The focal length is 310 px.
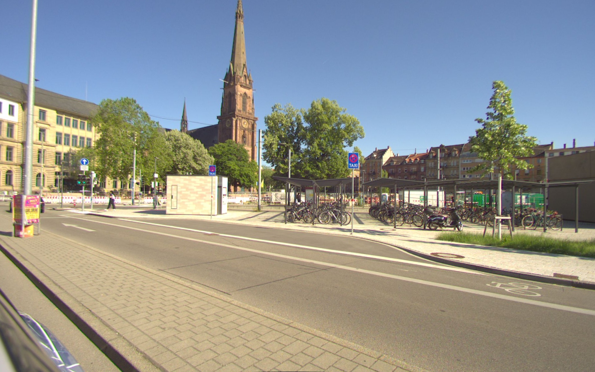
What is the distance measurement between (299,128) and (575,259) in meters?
60.1

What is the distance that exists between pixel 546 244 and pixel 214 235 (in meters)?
11.4

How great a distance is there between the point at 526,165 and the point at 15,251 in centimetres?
1522

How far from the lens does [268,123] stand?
6129cm

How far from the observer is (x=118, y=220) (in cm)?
1905

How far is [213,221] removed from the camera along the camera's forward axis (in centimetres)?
1775

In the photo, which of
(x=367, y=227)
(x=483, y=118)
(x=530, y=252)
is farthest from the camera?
(x=367, y=227)

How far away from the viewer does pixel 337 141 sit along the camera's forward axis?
193ft

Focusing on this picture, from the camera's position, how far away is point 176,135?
2881 inches

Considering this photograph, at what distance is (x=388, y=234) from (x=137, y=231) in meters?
10.6

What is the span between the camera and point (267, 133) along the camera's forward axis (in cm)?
6615

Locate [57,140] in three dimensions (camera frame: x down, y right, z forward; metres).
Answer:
(-9.62, -52.58, 69.19)

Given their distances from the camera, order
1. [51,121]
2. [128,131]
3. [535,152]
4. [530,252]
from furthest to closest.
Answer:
[51,121]
[128,131]
[535,152]
[530,252]

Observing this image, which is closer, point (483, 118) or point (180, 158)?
point (483, 118)

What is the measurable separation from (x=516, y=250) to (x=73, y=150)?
86.1m

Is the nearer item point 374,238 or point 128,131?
point 374,238

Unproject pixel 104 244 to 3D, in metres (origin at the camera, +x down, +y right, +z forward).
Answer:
(1.69, -5.50, 9.04)

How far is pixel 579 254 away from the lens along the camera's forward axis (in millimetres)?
8570

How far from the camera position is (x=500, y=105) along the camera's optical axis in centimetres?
1148

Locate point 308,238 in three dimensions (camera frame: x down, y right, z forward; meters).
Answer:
(1.89, 0.58, 11.33)

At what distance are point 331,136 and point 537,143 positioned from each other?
49375 mm

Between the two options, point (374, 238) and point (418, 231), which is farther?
point (418, 231)

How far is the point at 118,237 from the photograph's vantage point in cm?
1076
